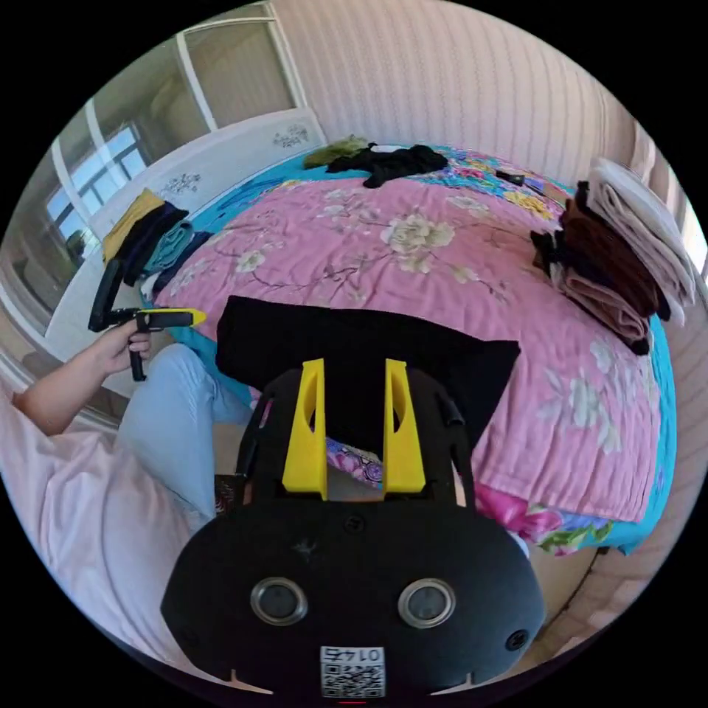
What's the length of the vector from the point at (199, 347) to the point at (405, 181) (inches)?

About 36.5 inches apart.

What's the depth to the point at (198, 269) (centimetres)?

The depth is 53.5 centimetres.

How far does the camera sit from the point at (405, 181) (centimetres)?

It's 62.8 centimetres away.

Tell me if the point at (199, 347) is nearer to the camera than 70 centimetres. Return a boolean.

true

